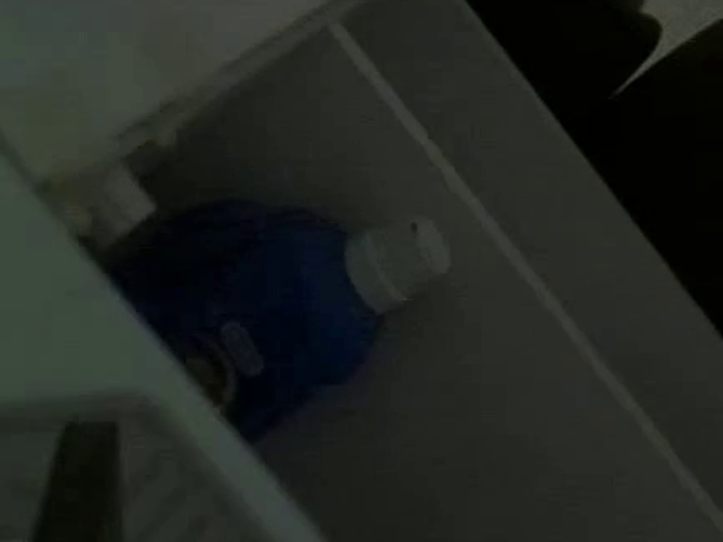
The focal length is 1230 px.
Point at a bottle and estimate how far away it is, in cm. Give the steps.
Pixel: (265, 292)
Edges: (229, 201), (363, 358)
Size in pixels = √((363 − 229)² + (358 − 201)²) = 206 px
Physical size ≈ 6.7 cm
Depth = focal length × physical size / size in pixels = 1230 × 6.7 / 206 = 40.0 cm
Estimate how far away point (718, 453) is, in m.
0.450
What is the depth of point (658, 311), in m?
0.455
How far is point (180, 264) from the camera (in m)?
0.386
